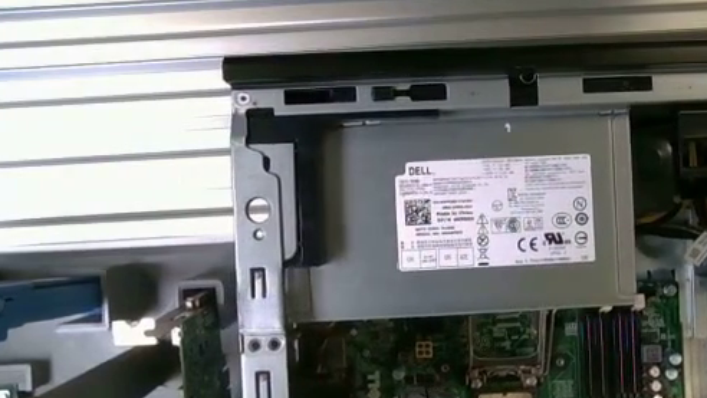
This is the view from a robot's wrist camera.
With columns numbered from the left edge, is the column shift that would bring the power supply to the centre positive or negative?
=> negative
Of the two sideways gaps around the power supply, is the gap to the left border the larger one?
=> yes
